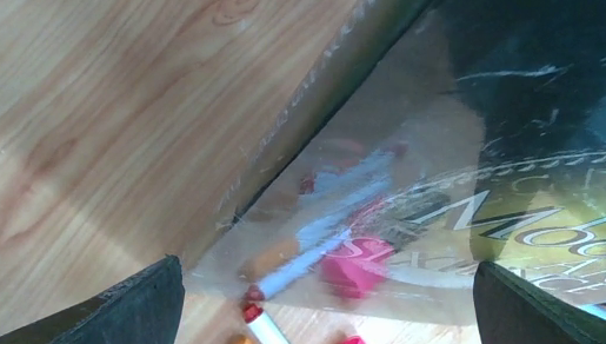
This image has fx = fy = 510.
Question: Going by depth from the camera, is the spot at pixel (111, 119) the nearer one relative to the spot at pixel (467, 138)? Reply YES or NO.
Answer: NO

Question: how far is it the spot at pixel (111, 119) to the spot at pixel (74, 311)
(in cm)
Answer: 13.0cm

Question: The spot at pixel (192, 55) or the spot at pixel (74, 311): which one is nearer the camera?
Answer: the spot at pixel (74, 311)

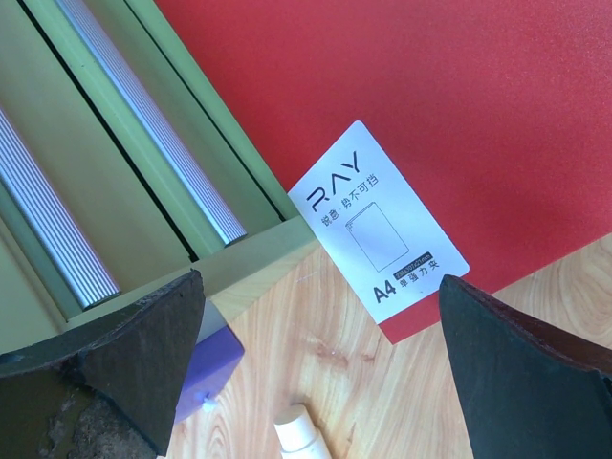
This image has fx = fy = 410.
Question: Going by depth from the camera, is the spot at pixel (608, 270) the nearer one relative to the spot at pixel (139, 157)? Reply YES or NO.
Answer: YES

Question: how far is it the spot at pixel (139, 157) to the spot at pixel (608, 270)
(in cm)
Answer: 20.6cm

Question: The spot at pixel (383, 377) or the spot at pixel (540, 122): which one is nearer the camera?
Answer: the spot at pixel (540, 122)

